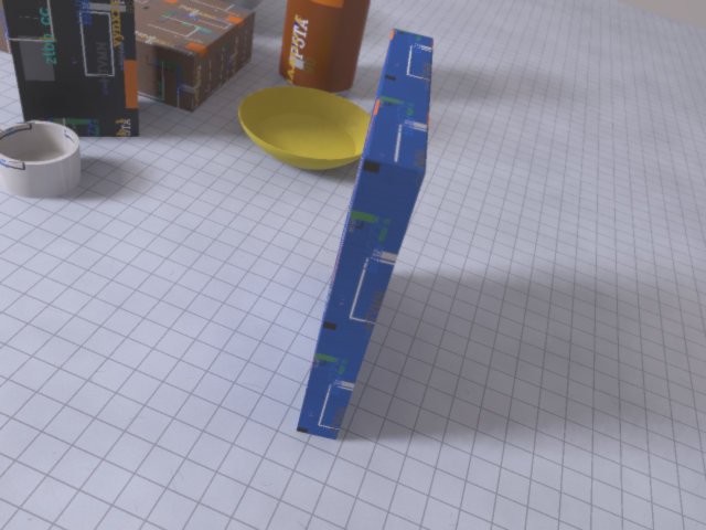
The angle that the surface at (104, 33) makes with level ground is 90 degrees.
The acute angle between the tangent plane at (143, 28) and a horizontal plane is 0 degrees.
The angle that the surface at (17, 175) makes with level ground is 87 degrees.
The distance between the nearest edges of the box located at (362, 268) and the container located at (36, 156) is 6.3 inches.
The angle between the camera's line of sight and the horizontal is 41 degrees.
